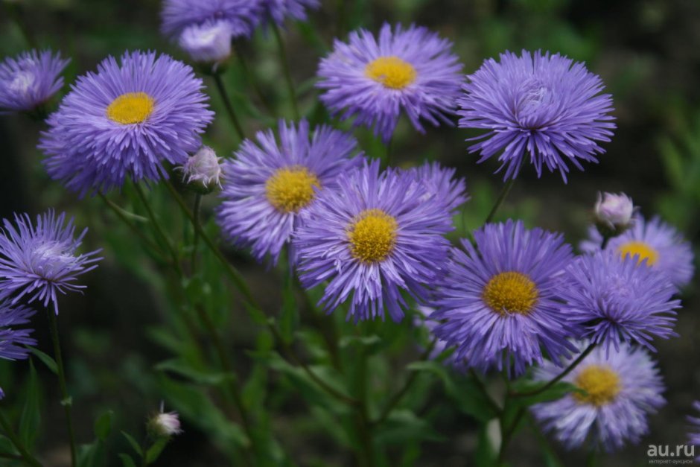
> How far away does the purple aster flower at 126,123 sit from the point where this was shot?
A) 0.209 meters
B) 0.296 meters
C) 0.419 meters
B
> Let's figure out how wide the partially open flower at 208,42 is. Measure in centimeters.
1.6 centimeters
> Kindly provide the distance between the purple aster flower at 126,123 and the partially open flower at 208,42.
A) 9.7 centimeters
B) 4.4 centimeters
B
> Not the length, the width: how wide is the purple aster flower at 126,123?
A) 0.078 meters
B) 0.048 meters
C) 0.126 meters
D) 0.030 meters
B
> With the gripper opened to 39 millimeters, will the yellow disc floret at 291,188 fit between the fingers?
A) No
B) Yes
B
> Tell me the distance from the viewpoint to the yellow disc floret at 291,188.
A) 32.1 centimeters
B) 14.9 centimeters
A
